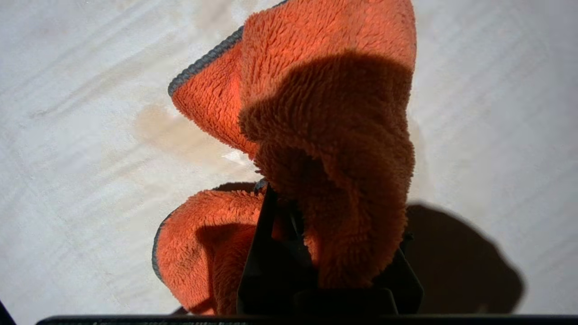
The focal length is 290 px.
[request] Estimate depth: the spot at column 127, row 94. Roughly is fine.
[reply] Roughly 0.16m.
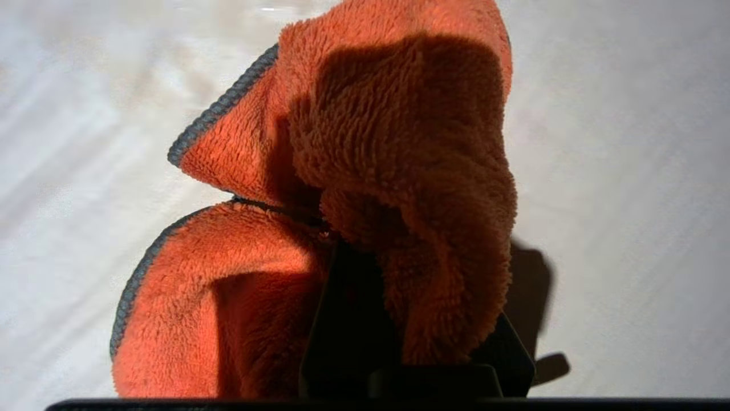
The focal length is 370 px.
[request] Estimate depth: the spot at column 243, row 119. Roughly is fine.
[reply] Roughly 0.12m.
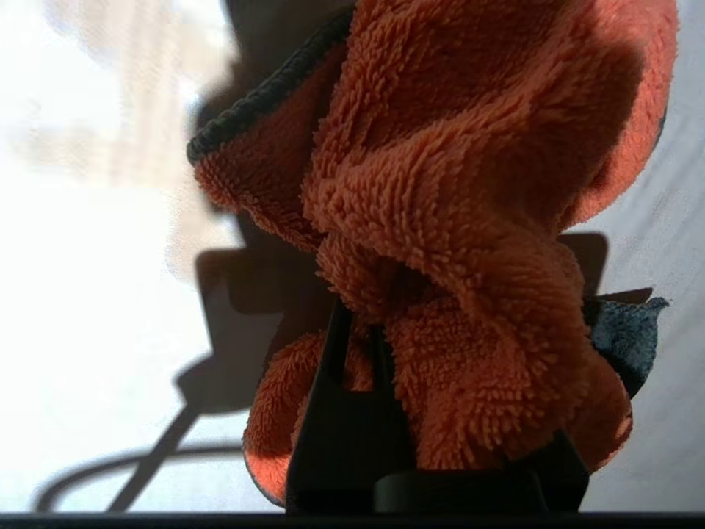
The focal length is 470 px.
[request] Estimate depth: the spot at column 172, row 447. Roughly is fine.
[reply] Roughly 0.16m.
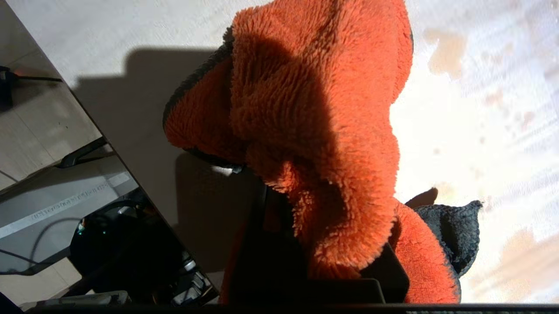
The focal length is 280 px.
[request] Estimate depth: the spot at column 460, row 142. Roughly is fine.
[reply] Roughly 0.13m.
